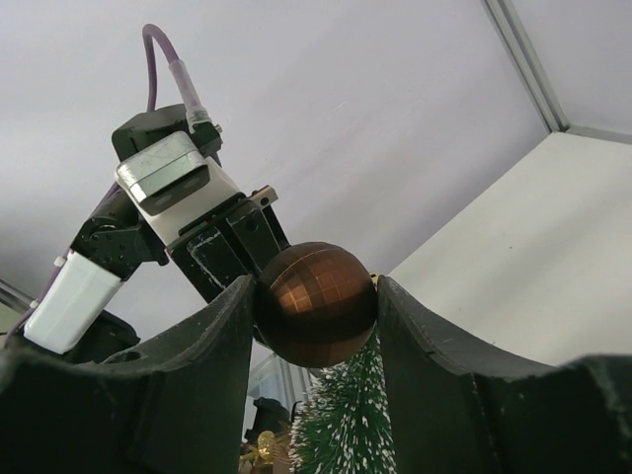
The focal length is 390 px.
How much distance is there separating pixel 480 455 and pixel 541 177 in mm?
805

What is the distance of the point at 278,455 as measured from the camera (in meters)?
0.29

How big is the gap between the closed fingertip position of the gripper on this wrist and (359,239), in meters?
0.71

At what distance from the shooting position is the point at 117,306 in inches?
31.94

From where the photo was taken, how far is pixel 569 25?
61.3 cm

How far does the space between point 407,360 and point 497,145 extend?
33.44 inches

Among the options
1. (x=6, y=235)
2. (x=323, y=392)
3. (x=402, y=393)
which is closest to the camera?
(x=402, y=393)

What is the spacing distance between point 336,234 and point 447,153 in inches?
11.43

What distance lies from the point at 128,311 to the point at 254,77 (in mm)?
548

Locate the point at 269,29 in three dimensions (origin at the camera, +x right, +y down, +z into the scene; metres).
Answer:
(-0.088, -0.359, 0.654)

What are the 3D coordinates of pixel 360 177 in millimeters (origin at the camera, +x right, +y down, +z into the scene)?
(83, -128, 795)

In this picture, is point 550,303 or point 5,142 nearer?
point 550,303

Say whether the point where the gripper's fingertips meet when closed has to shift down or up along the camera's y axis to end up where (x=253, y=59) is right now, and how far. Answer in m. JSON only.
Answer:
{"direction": "up", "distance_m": 0.329}

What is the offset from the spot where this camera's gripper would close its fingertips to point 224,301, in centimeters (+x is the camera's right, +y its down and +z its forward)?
(-2.7, 0.1, -3.7)

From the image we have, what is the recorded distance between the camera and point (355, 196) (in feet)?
2.65

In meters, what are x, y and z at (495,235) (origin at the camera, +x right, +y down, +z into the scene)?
(0.325, -0.007, 0.715)

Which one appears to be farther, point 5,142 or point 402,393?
point 5,142

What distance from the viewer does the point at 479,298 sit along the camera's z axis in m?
0.64

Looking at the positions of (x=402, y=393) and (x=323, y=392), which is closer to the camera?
(x=402, y=393)

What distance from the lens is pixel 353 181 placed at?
0.80 m

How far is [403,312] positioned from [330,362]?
5.2 centimetres

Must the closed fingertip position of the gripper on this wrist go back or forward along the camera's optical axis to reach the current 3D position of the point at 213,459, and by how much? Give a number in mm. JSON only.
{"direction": "back", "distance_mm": 66}

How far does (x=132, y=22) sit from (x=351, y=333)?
2.243 feet

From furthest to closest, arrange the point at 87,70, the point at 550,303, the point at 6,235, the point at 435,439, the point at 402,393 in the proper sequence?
the point at 6,235
the point at 87,70
the point at 550,303
the point at 402,393
the point at 435,439

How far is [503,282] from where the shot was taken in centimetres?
63.0

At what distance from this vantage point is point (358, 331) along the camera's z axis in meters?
0.14

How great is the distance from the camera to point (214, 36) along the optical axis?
0.64m
